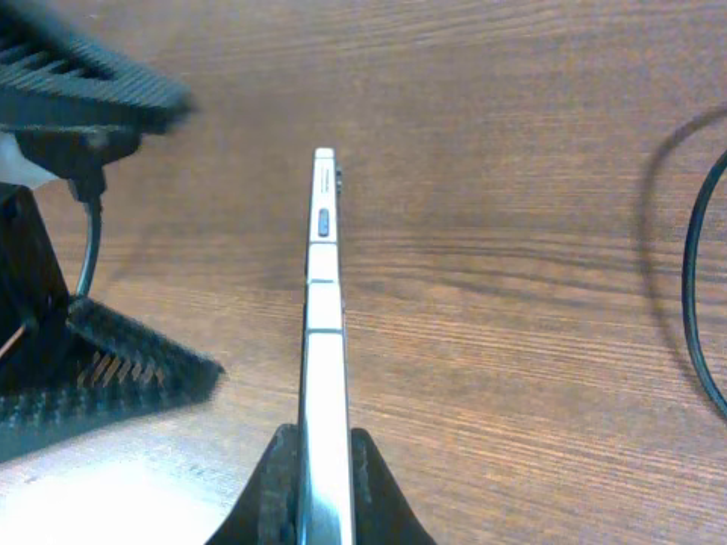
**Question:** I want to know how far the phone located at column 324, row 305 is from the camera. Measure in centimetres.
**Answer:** around 9 centimetres

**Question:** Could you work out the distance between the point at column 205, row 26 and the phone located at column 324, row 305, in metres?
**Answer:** around 0.41 metres

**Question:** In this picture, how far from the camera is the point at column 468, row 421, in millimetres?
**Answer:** around 252 millimetres

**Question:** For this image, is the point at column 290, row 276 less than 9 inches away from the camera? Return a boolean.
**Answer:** false

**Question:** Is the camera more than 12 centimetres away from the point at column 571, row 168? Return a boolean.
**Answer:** true

